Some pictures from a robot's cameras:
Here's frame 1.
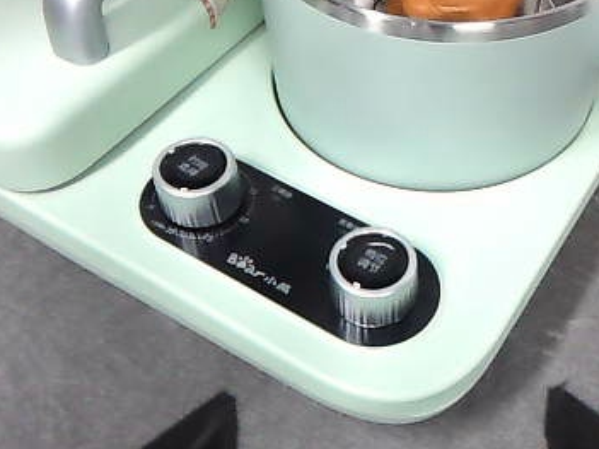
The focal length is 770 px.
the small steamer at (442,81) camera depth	27.7 cm
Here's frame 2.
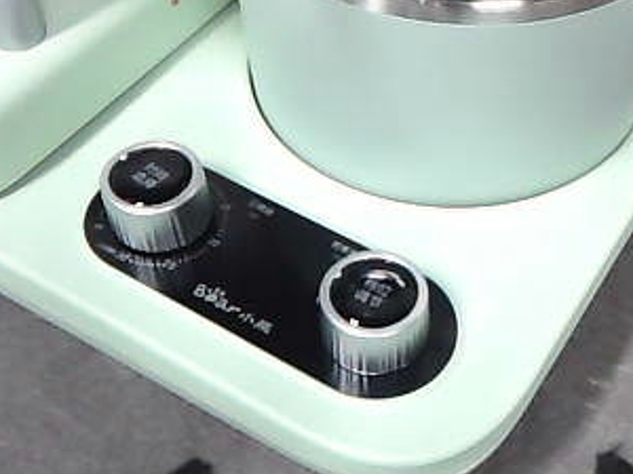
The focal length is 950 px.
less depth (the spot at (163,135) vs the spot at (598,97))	the spot at (598,97)
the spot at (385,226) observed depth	32.4 cm
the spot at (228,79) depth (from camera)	37.2 cm
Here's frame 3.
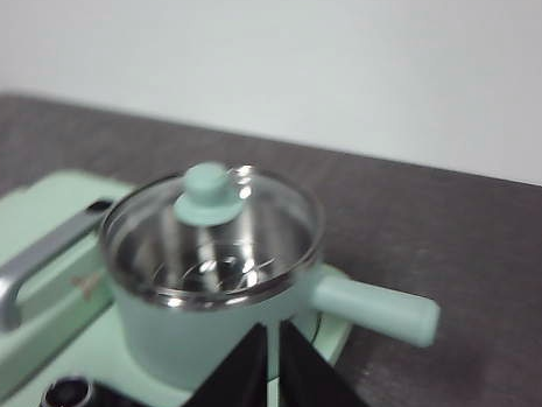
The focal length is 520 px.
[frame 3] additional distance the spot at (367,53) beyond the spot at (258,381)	61.3 cm
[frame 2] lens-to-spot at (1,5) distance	32.4 cm
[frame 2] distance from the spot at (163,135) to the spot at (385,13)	11.6 cm
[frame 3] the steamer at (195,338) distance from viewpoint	33.2 cm
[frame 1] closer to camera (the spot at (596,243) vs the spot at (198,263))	the spot at (198,263)
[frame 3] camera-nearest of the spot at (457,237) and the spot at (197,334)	the spot at (197,334)
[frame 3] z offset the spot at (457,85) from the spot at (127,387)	30.6 cm
